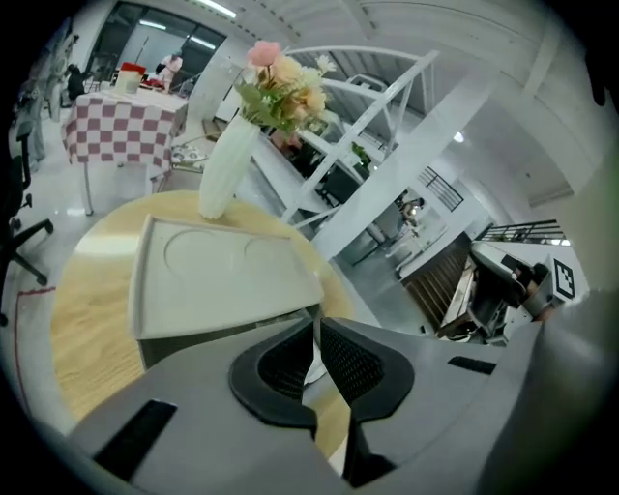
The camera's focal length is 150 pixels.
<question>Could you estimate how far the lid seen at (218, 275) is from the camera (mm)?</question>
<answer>Around 157mm.</answer>
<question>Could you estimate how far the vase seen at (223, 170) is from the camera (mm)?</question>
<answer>Around 216mm.</answer>
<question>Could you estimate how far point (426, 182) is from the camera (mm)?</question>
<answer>Around 4857mm.</answer>
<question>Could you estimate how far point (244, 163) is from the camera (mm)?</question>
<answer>Around 224mm.</answer>
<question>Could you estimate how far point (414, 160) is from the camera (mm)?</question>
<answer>Around 864mm.</answer>
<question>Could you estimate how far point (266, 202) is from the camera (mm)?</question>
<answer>Around 1571mm.</answer>
